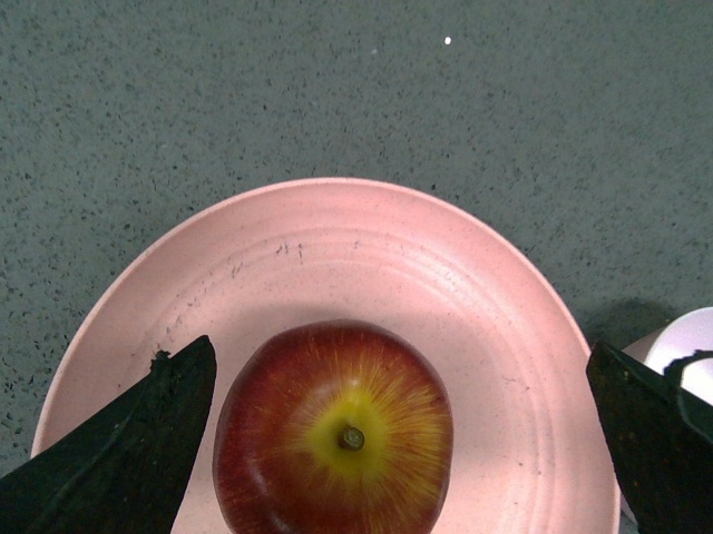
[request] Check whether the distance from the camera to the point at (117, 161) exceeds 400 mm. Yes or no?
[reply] No
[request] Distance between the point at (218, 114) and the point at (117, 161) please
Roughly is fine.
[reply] 58 mm
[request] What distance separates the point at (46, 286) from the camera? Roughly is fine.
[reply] 195 mm
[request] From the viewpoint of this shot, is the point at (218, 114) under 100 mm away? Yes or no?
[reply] No
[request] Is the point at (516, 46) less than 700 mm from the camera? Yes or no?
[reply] Yes
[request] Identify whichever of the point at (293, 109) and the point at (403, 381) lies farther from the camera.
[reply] The point at (293, 109)
